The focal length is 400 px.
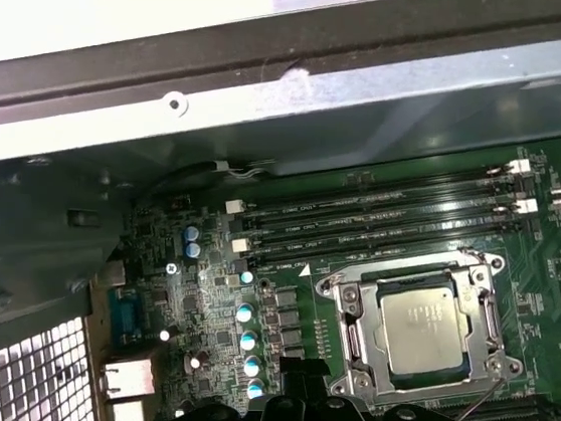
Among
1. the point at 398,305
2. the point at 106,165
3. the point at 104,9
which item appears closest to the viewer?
the point at 106,165

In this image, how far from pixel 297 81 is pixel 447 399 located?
205 mm

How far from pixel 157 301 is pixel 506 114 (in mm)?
189

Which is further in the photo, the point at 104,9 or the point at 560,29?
the point at 104,9

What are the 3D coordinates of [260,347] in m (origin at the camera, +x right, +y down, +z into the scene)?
(-0.011, 0.075, 0.217)

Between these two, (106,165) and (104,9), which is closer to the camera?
(106,165)

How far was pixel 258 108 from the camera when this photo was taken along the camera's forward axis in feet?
0.240

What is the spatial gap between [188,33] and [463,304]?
0.195 meters

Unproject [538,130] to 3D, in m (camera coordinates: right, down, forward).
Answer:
(0.128, -0.040, 0.198)

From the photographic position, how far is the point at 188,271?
8.68 inches

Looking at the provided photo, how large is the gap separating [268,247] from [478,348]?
121 millimetres

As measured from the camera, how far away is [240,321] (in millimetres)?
212

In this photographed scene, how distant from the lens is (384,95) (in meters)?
0.073

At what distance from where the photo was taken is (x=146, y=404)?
0.194 metres

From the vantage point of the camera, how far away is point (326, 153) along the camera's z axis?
0.605ft

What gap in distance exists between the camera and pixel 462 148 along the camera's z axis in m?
0.214

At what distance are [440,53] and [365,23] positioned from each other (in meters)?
0.015

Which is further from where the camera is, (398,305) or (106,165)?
(398,305)

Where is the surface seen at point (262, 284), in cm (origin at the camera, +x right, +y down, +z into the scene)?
(-1.0, 4.1, 21.9)

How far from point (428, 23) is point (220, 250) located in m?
0.170

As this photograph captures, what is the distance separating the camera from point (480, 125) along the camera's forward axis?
16.7cm

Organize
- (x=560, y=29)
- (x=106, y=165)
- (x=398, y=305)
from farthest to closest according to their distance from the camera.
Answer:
(x=398, y=305) → (x=106, y=165) → (x=560, y=29)

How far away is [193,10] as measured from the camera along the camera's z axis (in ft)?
0.820
